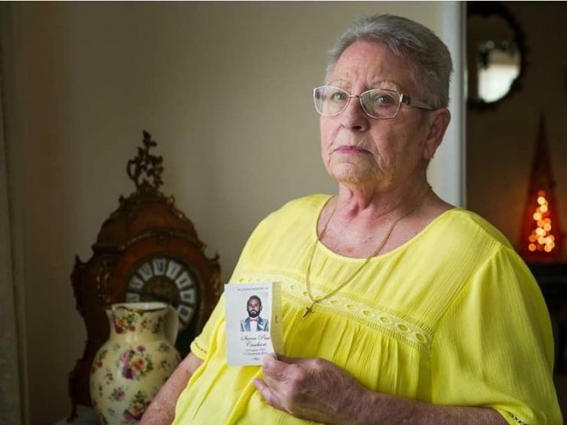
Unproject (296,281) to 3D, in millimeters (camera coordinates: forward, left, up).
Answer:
(1460, -24, -125)

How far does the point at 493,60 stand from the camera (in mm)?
5502

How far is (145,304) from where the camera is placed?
2099mm

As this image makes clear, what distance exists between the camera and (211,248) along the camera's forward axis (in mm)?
2642

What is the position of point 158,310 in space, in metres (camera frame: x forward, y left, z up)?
(2.03, 0.31, -0.25)

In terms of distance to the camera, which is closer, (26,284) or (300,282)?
(300,282)

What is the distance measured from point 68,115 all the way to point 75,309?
63 centimetres

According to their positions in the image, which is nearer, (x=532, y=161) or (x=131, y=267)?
(x=131, y=267)

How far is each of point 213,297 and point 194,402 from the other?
859 mm

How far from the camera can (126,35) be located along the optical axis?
2619 millimetres

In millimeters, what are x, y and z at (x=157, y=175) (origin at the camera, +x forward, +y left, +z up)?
(2339, 368, 107)

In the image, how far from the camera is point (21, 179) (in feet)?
8.17

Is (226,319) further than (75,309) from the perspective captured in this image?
No

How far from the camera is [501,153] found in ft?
18.8

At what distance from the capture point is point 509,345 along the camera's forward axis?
126cm

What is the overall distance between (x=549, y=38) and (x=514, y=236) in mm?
1424

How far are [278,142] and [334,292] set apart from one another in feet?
4.27

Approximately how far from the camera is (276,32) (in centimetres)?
262

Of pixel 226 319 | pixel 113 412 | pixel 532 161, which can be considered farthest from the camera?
pixel 532 161

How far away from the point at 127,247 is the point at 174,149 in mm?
483

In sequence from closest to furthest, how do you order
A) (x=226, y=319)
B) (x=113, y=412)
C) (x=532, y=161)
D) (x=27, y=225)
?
1. (x=226, y=319)
2. (x=113, y=412)
3. (x=27, y=225)
4. (x=532, y=161)

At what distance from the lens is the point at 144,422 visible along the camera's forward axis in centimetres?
163

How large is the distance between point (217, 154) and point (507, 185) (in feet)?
11.7
